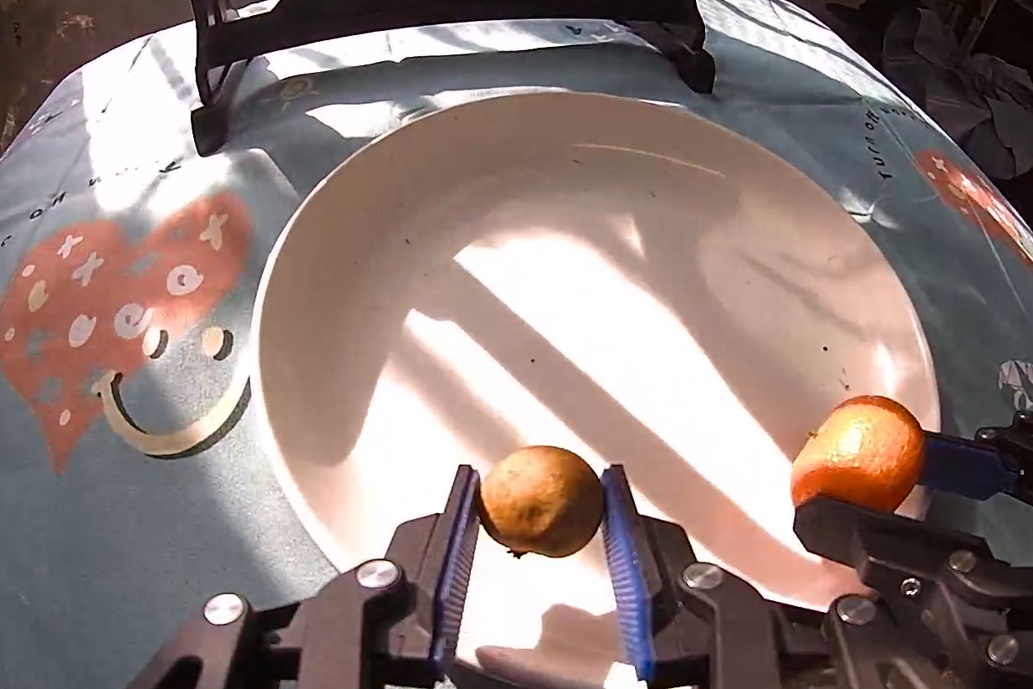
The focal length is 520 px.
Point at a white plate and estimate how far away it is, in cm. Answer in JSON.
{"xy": [610, 278], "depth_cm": 20.9}
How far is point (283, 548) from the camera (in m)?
0.140
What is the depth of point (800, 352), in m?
0.197
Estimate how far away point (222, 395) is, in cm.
16.5
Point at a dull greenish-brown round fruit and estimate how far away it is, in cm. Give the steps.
Position in the image: (544, 497)
Endpoints: (480, 501), (602, 501)
Apparent span = 602 − 480 = 122 px
Physical span ≈ 2.7 cm
Distance = focal length × physical span / apparent span = 520 × 2.7 / 122 = 11.5 cm
